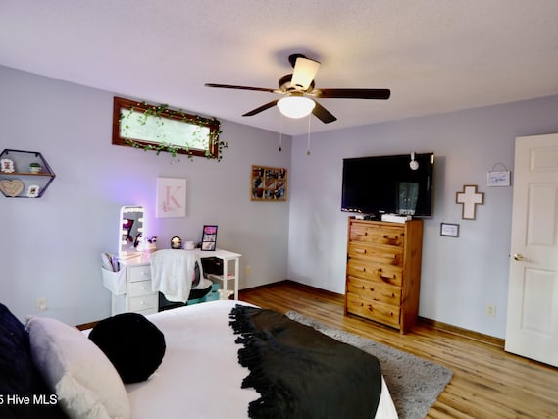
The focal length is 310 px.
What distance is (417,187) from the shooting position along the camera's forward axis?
3.53 metres

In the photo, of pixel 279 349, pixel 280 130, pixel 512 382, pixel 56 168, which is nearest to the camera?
pixel 279 349

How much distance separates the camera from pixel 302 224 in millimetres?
5016

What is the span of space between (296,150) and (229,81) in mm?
2446

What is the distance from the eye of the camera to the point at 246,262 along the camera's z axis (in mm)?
4657

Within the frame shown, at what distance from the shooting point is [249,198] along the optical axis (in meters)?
4.64

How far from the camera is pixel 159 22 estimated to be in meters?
1.89

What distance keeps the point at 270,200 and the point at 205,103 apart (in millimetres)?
1889

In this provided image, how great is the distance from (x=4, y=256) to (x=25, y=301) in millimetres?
457

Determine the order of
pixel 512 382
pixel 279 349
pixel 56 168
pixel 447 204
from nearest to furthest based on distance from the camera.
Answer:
pixel 279 349 → pixel 512 382 → pixel 56 168 → pixel 447 204

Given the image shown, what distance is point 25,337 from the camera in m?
1.21

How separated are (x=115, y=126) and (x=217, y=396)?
9.93 ft

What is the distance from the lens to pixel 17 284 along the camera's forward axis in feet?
9.29

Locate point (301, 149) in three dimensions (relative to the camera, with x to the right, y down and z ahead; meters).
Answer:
(0.37, -0.98, 5.04)

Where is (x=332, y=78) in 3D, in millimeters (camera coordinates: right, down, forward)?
(469, -1130, 2676)

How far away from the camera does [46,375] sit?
40.6 inches

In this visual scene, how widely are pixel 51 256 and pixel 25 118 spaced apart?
1.29m

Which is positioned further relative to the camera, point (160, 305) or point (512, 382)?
point (160, 305)

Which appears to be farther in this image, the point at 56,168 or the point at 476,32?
the point at 56,168

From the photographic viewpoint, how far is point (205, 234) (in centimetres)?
397

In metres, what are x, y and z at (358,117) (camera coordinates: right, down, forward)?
(0.99, -1.15, 3.85)

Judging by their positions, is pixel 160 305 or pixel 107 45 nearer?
pixel 107 45

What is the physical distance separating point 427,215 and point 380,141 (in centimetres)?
119
